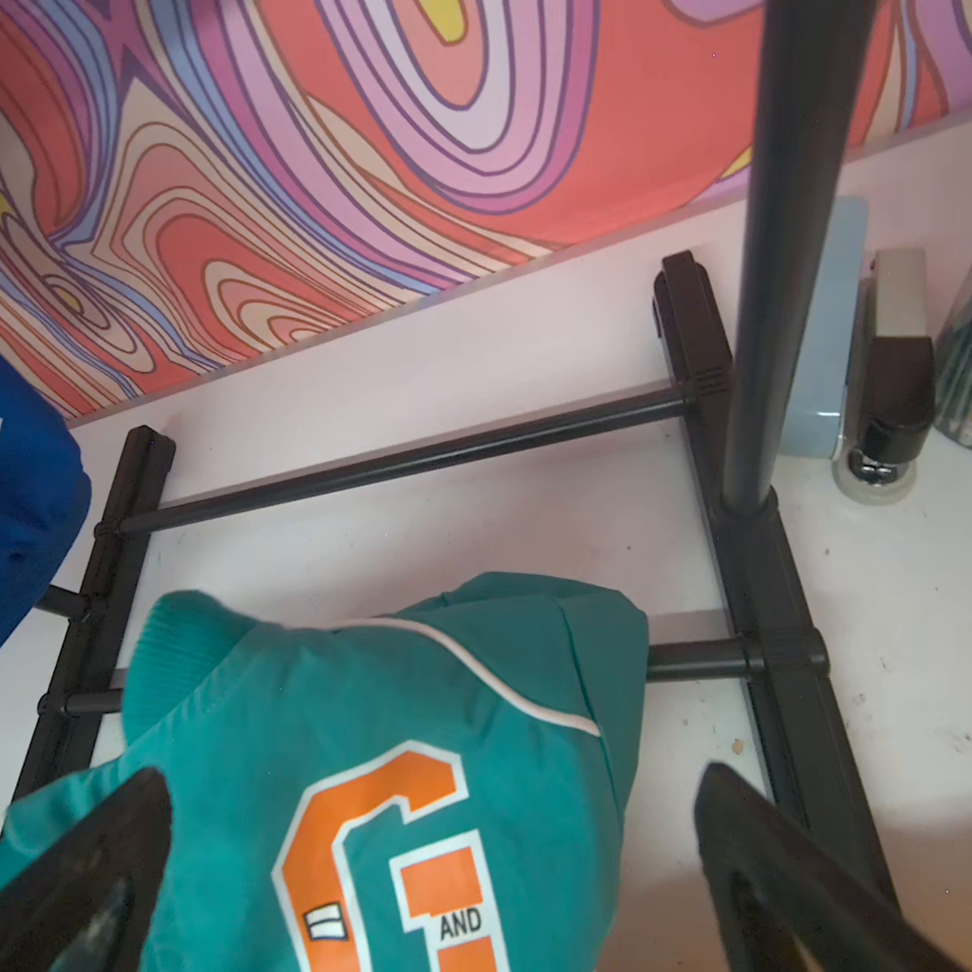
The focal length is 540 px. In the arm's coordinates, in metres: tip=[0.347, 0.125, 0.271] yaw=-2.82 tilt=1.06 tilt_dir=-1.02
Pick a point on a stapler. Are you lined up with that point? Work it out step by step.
Stapler: at (894, 352)
Where the gripper would land if lowered vertically: (567, 821)
Error right in the image ≈ 0.189 m
Error up in the image ≈ 0.209 m
Image right, in the arm's axes = (cos(yaw), sin(yaw)) = (cos(-2.82), sin(-2.82)) = (-0.949, -0.316)
Image up, in the arm's axes = (-sin(yaw), cos(yaw)) = (0.316, -0.949)
Move = error right × image right + error up × image up = 0.189 × (-0.949, -0.316) + 0.209 × (0.316, -0.949) = (-0.113, -0.258) m
New position = tip + move = (0.347, 0.125) + (-0.113, -0.258) = (0.234, -0.133) m
Length of the move = √((-0.113)² + (-0.258)²) = 0.282 m
Lined up (within 0.02 m)? 0.282 ≥ 0.02, so no
